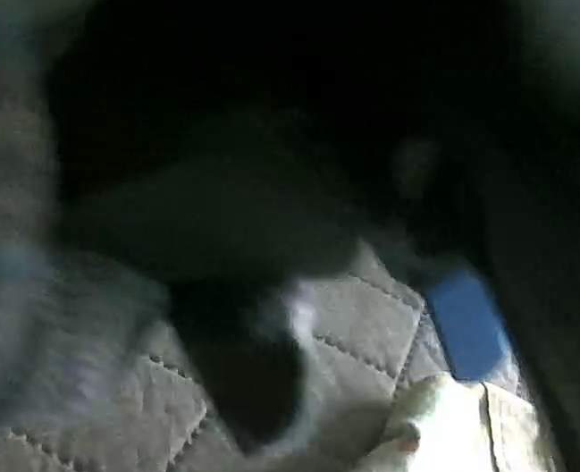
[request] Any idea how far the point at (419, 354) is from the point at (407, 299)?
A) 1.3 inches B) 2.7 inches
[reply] A)
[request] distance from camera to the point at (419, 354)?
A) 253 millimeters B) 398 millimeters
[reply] A)
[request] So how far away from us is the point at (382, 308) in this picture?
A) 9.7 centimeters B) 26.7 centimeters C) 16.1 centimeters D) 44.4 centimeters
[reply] B)
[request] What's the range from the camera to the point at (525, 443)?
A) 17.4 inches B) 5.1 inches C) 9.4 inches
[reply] C)
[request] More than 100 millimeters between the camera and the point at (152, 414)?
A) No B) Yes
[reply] B)
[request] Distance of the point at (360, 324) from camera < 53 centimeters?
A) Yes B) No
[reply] A)
